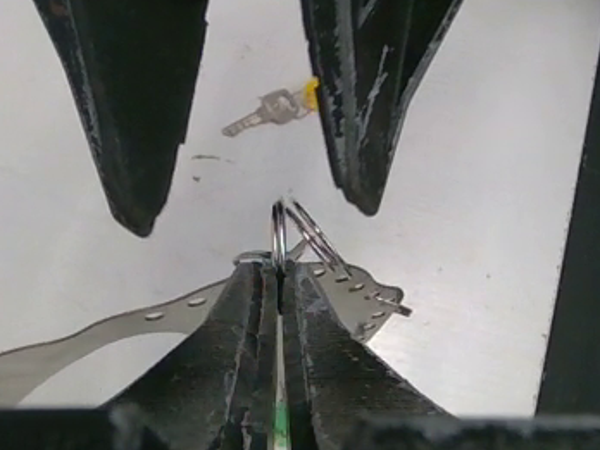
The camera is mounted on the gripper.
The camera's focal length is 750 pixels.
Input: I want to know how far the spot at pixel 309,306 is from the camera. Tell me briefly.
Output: Looks like 12 centimeters.
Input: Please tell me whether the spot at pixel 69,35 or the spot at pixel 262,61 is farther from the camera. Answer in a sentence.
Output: It would be the spot at pixel 262,61.
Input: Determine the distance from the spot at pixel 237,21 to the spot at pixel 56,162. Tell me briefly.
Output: Approximately 15 centimeters.
